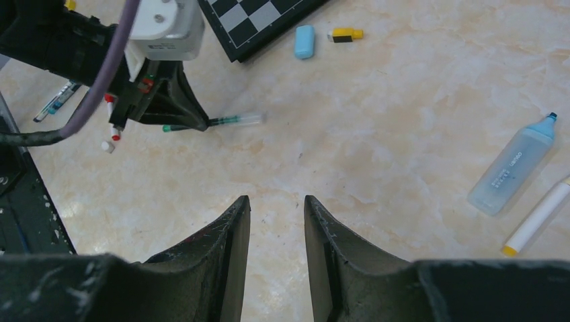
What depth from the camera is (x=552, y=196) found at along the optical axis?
0.228 meters

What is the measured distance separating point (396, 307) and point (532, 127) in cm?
28.5

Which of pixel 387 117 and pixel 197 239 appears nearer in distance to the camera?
pixel 197 239

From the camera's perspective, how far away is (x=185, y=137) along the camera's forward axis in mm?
395

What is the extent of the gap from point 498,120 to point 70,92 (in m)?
0.647

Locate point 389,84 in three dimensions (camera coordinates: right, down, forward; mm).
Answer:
(113, -85, 314)

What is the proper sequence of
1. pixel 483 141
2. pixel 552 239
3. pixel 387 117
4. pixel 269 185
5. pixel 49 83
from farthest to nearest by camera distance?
1. pixel 49 83
2. pixel 269 185
3. pixel 387 117
4. pixel 483 141
5. pixel 552 239

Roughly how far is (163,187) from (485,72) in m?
0.390

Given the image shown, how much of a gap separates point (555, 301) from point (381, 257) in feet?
0.146

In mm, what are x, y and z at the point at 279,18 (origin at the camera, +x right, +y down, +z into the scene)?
(-8, -187, 373)

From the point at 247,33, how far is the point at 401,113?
0.226 metres

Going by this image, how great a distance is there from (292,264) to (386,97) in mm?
201

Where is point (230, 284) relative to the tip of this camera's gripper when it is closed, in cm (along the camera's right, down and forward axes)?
(-1.3, 1.7, -6.0)

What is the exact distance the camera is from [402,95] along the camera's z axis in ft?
1.001

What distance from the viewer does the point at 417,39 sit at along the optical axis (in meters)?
0.319

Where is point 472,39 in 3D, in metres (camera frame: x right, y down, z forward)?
(0.194, -0.128, 0.297)

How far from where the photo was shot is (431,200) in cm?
26.5

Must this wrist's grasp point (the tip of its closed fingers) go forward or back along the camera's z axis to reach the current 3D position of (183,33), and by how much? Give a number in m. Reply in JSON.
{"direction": "forward", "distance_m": 0.050}

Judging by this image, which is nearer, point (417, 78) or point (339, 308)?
point (339, 308)

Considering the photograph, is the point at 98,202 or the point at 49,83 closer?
the point at 98,202

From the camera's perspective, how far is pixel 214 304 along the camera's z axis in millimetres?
68

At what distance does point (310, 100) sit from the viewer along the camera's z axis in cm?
34.3

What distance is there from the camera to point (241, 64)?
40.0cm

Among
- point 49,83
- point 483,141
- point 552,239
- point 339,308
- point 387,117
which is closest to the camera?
point 339,308

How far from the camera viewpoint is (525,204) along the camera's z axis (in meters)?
0.239

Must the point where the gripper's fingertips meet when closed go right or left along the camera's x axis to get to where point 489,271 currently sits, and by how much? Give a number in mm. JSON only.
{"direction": "right", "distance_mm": 28}

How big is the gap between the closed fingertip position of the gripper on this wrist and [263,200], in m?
0.178
